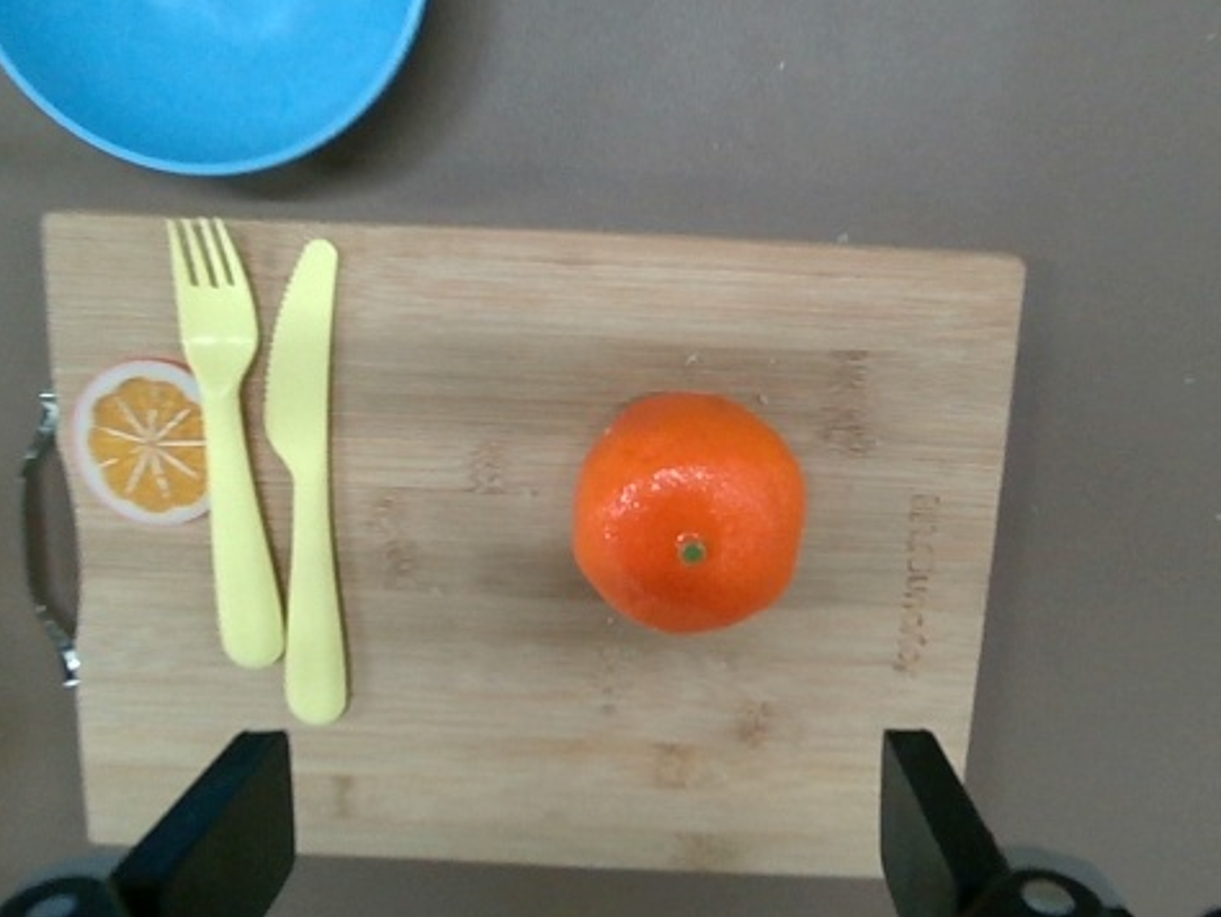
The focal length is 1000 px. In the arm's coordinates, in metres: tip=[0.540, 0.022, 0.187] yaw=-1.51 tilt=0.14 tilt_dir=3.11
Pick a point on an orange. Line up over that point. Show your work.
Orange: at (694, 511)
Going straight down, the gripper lands at: (624, 479)
Offset right in the image: about 0.021 m
Offset up in the image: about -0.008 m
Image right, in the arm's axes = (cos(yaw), sin(yaw)) = (cos(-1.51), sin(-1.51)) = (0.061, -0.998)
Image up, in the arm's axes = (-sin(yaw), cos(yaw)) = (0.998, 0.061)
Move = offset right * image right + offset up * image up = 0.021 * (0.061, -0.998) + (-0.008) * (0.998, 0.061) = (-0.007, -0.021) m
New position = tip + move = (0.540, 0.022) + (-0.007, -0.021) = (0.533, 0.001) m
Distance to move = sqrt((-0.007)^2 + (-0.021)^2) = 0.022 m
Already lined up (within 0.02 m)? 0.022 >= 0.02, so no
